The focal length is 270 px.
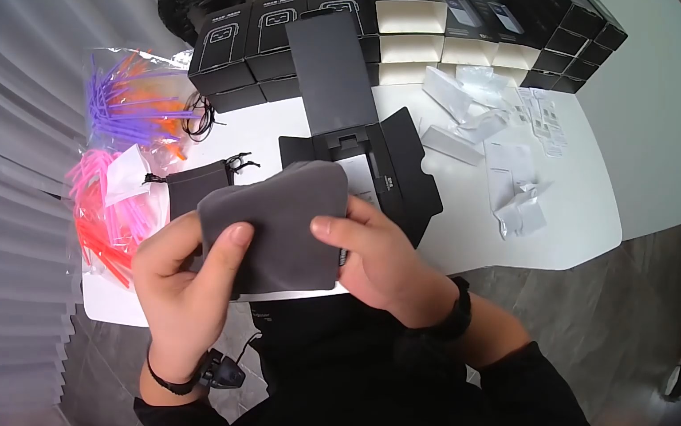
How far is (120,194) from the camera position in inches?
14.38

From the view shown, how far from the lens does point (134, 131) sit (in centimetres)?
37.2

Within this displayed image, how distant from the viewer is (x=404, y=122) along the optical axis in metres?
0.329

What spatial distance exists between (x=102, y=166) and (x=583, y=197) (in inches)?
37.80

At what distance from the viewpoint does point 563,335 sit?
951mm

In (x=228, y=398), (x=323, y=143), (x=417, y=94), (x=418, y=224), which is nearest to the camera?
(x=418, y=224)

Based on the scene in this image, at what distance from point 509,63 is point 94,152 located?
0.843m

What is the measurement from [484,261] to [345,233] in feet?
0.897

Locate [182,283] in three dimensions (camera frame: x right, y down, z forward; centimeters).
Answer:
(-9.8, 4.4, 14.6)

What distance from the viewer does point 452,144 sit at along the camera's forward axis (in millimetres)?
365

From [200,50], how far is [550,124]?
65.8cm

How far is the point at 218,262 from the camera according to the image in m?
0.153

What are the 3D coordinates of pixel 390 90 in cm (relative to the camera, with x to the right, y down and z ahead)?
(8.9, -21.6, 44.5)

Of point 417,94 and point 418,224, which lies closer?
point 418,224

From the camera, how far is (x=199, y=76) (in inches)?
13.74

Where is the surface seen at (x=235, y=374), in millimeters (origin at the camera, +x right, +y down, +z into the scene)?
(-102, 159, 218)

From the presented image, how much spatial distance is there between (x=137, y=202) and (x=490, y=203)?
60.1 centimetres

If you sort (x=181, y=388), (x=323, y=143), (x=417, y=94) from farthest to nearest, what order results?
(x=417, y=94) > (x=323, y=143) > (x=181, y=388)

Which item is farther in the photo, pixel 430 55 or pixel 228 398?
pixel 228 398

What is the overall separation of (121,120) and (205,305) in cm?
46.1

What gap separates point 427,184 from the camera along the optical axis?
0.310 m

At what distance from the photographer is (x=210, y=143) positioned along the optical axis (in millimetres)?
443
